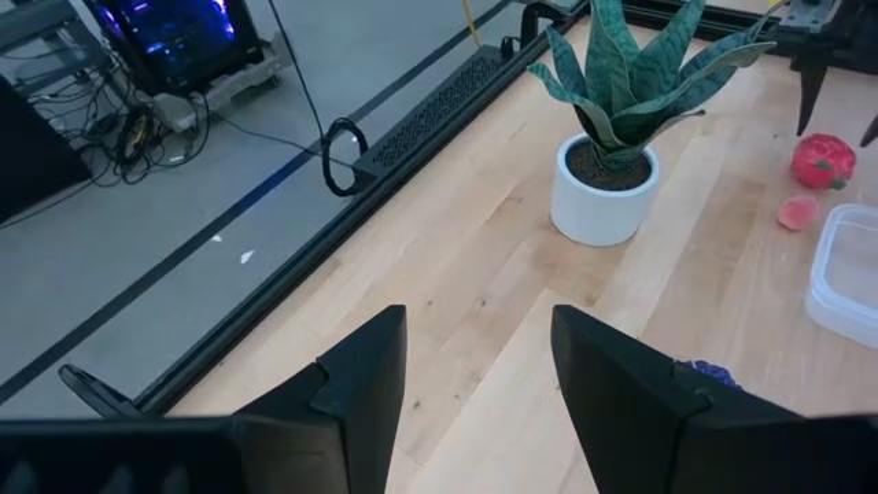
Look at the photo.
Horizontally, the white pot located at (598, 217) is offset from the gripper to the right.
